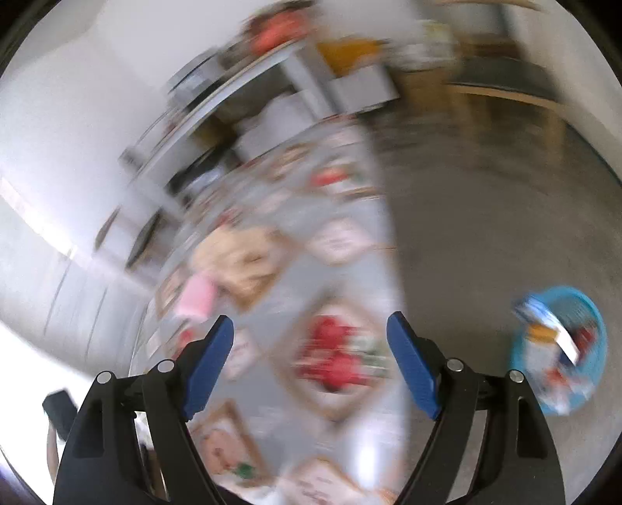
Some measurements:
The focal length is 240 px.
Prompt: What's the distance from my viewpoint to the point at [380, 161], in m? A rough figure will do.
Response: The camera is 1.11 m from the point at [380, 161].

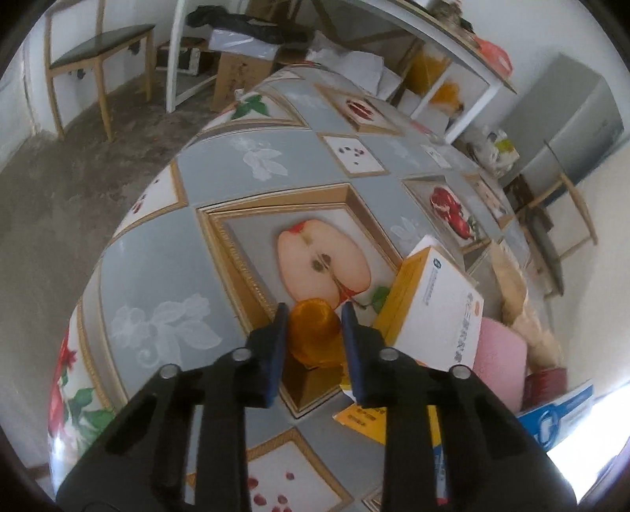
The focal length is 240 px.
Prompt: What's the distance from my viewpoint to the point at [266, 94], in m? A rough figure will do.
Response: The camera is 0.24 m from the point at [266, 94].

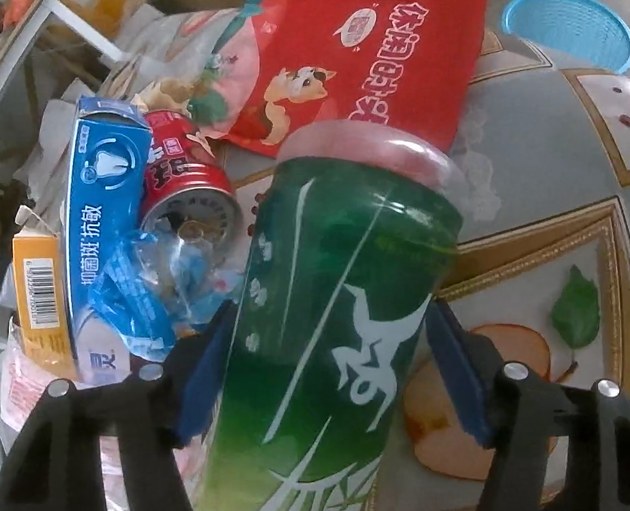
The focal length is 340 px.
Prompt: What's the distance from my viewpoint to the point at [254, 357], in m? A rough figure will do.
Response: The camera is 0.09 m from the point at [254, 357].

